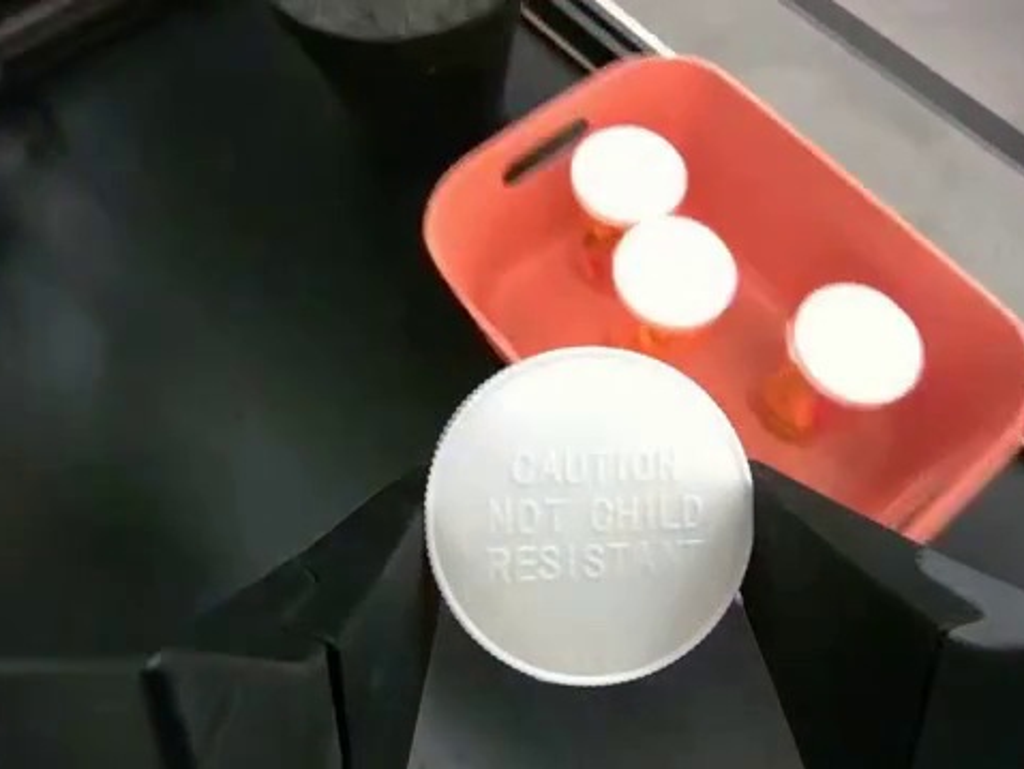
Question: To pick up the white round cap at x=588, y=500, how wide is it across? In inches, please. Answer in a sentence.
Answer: I'd put it at 1.7 in.

